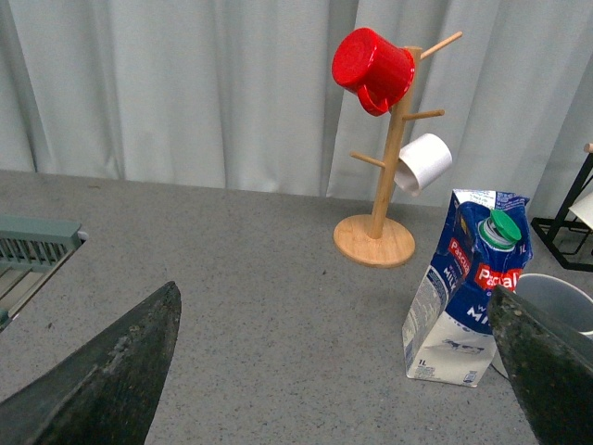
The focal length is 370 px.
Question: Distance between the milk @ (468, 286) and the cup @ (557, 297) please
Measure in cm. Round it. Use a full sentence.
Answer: Measured point to point, the milk @ (468, 286) and the cup @ (557, 297) are 17 cm apart.

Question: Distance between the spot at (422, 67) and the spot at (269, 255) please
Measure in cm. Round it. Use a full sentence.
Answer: Measured point to point, the spot at (422, 67) and the spot at (269, 255) are 37 cm apart.

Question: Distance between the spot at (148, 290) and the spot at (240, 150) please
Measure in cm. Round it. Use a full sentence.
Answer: Measured point to point, the spot at (148, 290) and the spot at (240, 150) are 32 cm apart.

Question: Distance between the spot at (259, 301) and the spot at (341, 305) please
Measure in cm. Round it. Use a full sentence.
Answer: Measured point to point, the spot at (259, 301) and the spot at (341, 305) are 11 cm apart.

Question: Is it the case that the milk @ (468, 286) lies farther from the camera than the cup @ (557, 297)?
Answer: No.

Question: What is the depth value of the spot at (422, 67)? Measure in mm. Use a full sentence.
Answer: The spot at (422, 67) sits 568 mm from the camera.

